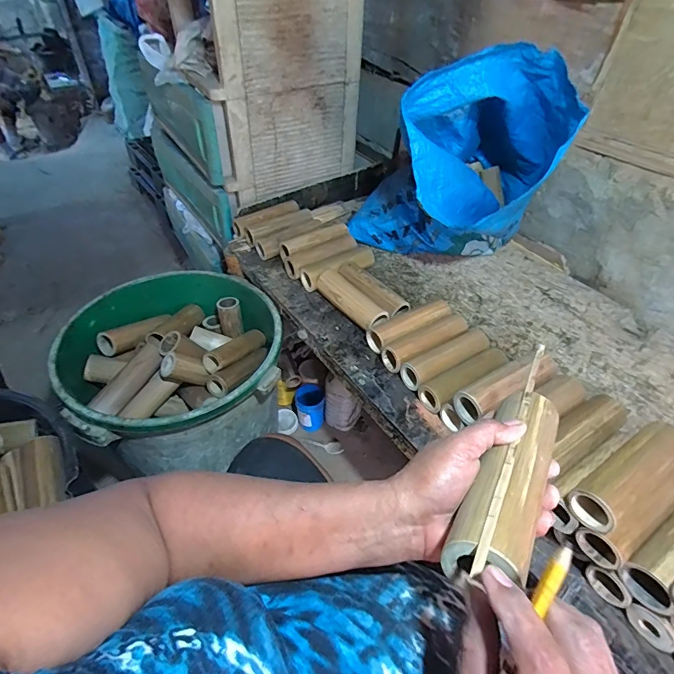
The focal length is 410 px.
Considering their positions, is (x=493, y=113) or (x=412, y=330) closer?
(x=412, y=330)

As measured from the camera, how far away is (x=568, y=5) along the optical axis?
0.85 metres

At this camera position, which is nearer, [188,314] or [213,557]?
[213,557]

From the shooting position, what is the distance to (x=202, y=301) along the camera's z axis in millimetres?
1054

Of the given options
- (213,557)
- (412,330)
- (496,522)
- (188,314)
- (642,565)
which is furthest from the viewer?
(188,314)

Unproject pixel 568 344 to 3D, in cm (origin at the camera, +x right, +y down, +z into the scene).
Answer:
(47.8, 1.6, 84.7)

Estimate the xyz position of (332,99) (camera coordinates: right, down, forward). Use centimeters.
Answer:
(-1.2, -61.3, 106.1)

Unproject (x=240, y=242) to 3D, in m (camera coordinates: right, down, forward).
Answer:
(-0.253, -0.246, 1.076)

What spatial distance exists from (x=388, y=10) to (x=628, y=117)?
0.79 meters

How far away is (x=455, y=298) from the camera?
0.94 metres

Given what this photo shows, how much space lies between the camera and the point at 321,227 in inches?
41.79

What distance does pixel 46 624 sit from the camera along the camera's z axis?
0.20m

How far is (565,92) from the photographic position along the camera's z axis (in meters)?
0.72

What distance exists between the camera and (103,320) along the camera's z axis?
943 mm

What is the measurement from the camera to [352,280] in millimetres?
904

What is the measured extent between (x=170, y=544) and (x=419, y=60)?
1414 mm

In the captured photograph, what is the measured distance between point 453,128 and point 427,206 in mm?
217

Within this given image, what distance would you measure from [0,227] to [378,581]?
279.1cm

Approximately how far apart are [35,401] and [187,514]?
0.60 m

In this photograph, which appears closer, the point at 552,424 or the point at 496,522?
the point at 496,522

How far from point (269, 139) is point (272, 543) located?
3.219ft

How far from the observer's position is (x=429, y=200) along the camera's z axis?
0.78 m

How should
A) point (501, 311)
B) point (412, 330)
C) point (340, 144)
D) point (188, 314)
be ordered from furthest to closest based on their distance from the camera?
1. point (340, 144)
2. point (188, 314)
3. point (501, 311)
4. point (412, 330)
